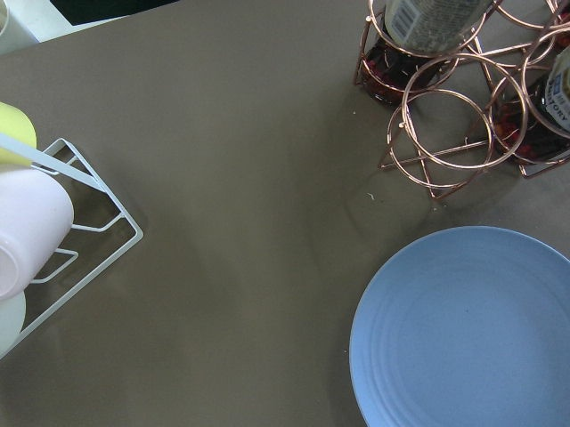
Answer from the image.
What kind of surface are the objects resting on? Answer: They are resting on a flat, plain grey-brown surface.
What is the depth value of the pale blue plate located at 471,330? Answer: ~14.9in.
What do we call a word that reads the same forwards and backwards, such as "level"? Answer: It is called a palindrome.
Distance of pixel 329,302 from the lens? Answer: ~15.4in.
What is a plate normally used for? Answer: Serving or eating food
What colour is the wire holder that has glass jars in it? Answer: Copper or rose gold
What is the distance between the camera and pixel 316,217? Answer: ~15.9in.
